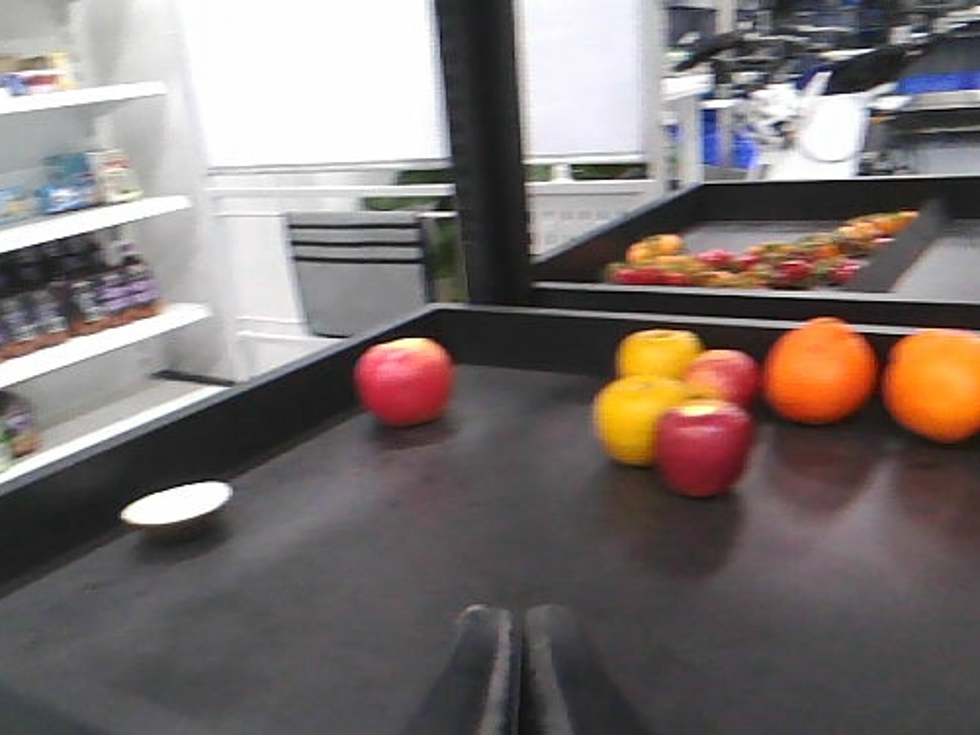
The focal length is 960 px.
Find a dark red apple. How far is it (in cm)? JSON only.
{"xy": [705, 438], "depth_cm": 75.3}
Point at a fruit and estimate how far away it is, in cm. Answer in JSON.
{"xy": [947, 380], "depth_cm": 79.1}
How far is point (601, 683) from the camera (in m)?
0.096
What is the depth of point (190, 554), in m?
0.774
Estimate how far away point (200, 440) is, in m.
0.901
